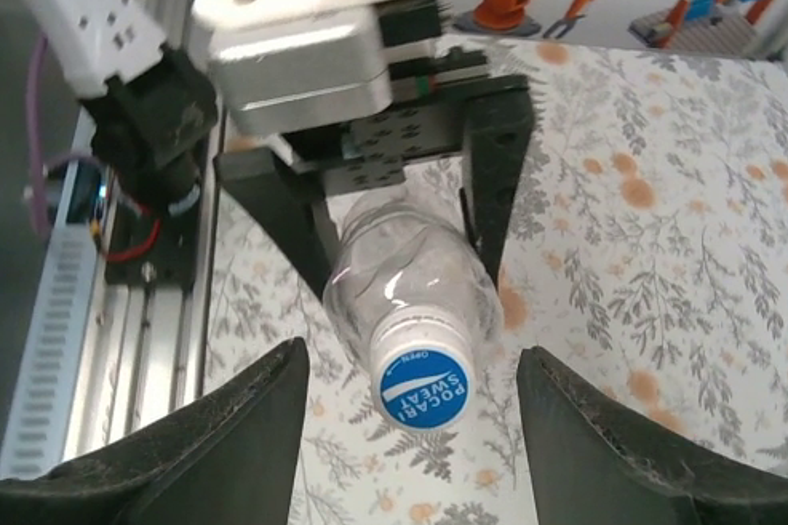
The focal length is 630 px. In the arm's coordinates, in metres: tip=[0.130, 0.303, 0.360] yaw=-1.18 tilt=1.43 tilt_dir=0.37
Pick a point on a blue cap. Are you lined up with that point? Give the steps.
Blue cap: pixel (427, 386)
Going straight down, the gripper lands at: (395, 397)
Error right in the picture ≈ 0.008 m
Error up in the picture ≈ 0.003 m
Picture right, in the arm's axes = (cos(yaw), sin(yaw)) = (cos(-1.18), sin(-1.18)) = (0.381, -0.925)
Picture up, in the arm's axes = (-sin(yaw), cos(yaw)) = (0.925, 0.381)
Move = error right × picture right + error up × picture up = 0.008 × (0.381, -0.925) + 0.003 × (0.925, 0.381) = (0.006, -0.006) m
New position = tip + move = (0.130, 0.303) + (0.006, -0.006) = (0.136, 0.297) m
Length of the move = √(0.006² + (-0.006)²) = 0.008 m
Lined up (within 0.02 m)? 0.008 < 0.02, so yes
